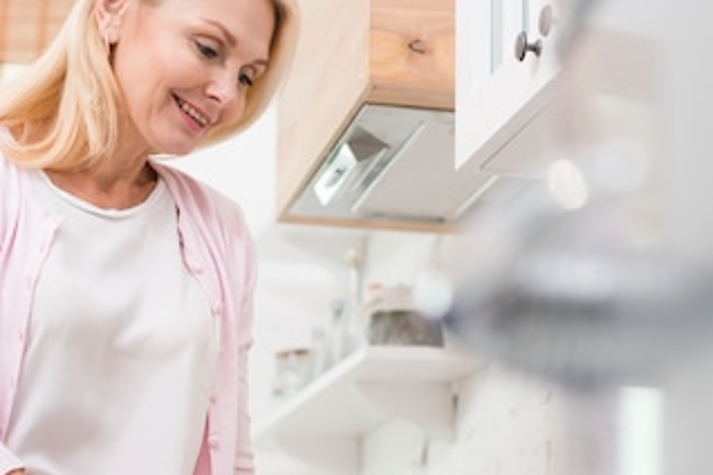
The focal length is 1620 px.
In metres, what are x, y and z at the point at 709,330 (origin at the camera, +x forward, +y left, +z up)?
(0.48, -0.10, -0.03)

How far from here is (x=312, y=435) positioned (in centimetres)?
352

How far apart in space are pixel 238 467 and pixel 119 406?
0.20m

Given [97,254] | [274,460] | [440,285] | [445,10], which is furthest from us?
[274,460]

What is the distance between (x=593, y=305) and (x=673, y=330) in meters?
0.05

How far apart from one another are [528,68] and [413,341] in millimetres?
1123

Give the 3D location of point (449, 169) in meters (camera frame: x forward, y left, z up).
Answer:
(2.21, -0.13, 0.09)

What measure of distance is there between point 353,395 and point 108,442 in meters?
1.62

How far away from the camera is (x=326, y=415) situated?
3248 millimetres

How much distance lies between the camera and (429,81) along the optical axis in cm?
197

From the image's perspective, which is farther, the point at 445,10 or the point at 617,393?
the point at 445,10

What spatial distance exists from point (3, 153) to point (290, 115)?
1239mm

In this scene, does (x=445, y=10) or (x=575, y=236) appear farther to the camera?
(x=445, y=10)

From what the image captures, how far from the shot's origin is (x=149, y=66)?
145cm

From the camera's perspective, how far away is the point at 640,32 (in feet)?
1.72

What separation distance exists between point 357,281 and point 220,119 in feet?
5.96

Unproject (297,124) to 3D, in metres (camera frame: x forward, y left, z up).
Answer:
(2.51, 0.09, 0.17)

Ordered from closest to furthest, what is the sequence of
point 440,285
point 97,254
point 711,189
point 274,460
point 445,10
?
point 711,189, point 97,254, point 445,10, point 440,285, point 274,460

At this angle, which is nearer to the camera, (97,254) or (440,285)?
(97,254)

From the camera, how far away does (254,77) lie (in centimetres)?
156

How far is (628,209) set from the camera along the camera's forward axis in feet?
1.72

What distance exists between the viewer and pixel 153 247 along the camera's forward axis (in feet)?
4.67

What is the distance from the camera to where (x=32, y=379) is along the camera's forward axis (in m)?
1.32
